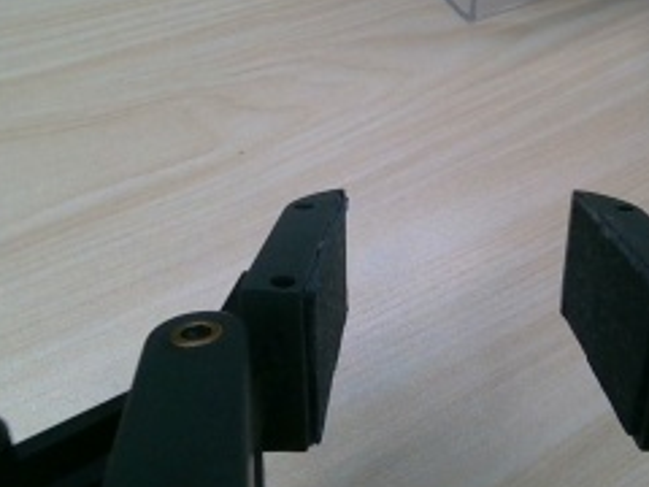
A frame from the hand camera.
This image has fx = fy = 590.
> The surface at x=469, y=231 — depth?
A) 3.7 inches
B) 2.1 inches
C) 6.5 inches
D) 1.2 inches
C)
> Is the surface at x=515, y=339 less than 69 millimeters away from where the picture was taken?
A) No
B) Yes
A)
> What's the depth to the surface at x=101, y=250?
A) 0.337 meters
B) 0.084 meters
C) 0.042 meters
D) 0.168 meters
D)
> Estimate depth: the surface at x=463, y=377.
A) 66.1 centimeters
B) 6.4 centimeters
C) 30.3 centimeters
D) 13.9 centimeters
D)
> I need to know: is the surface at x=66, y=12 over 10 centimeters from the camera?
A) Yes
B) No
A)
